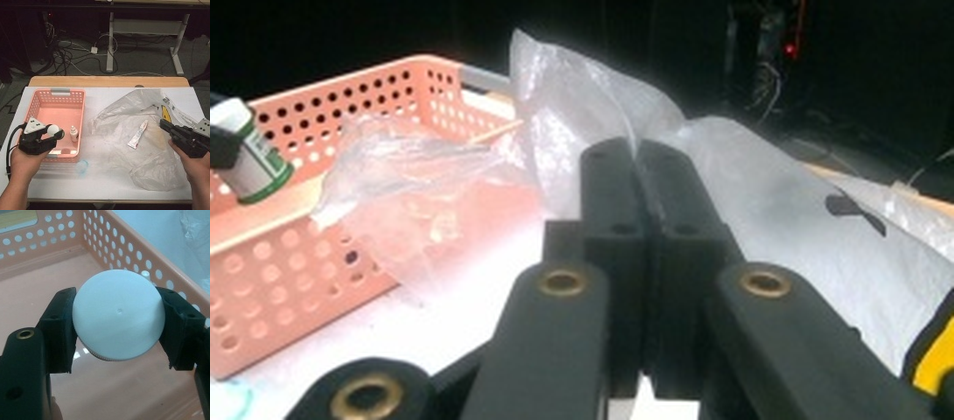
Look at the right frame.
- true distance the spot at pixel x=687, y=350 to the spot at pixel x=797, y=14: 202.2 centimeters
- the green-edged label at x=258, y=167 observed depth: 35.2 centimeters
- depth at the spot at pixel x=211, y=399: 31.9 centimeters
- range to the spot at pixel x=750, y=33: 184.5 centimeters
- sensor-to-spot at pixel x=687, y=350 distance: 8.4 centimeters
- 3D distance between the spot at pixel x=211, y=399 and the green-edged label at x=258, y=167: 13.0 centimeters
